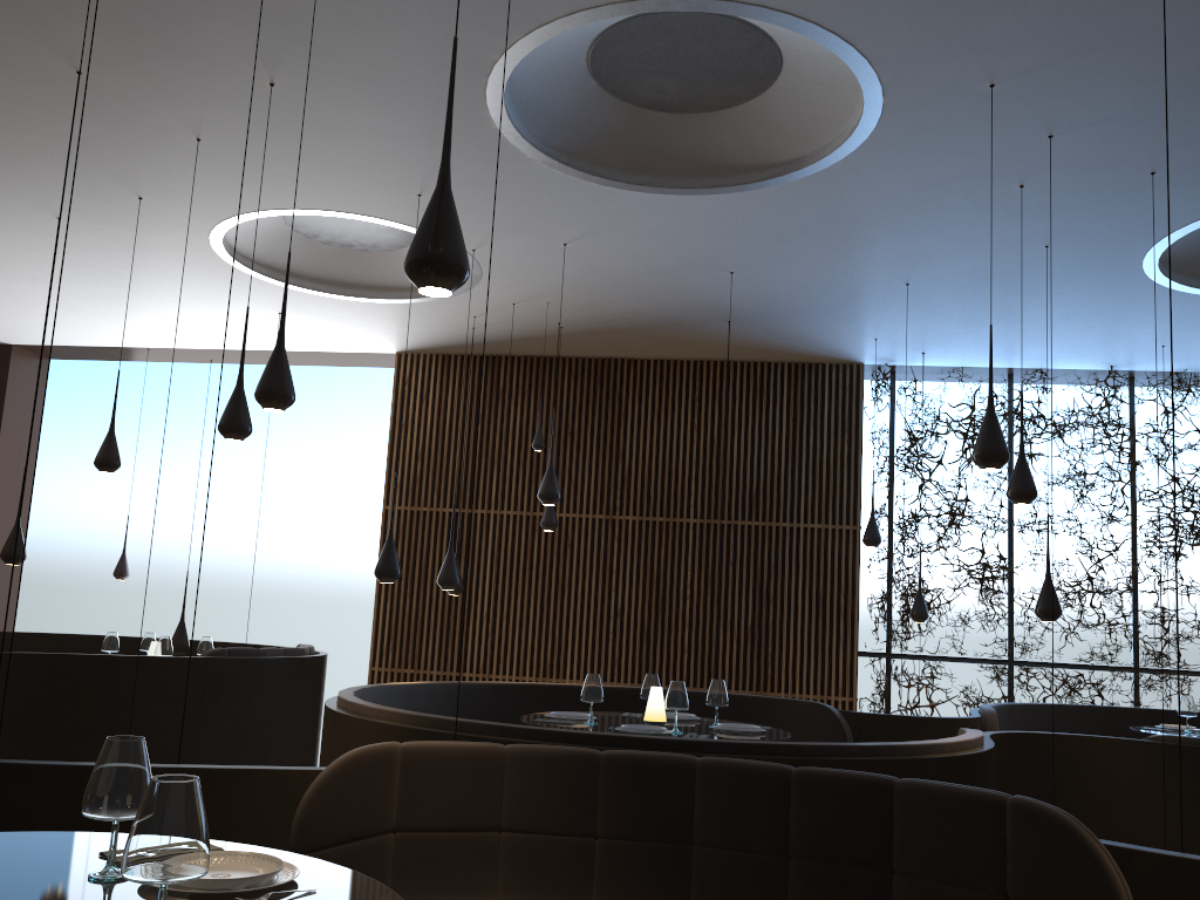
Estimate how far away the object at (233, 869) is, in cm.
227.6
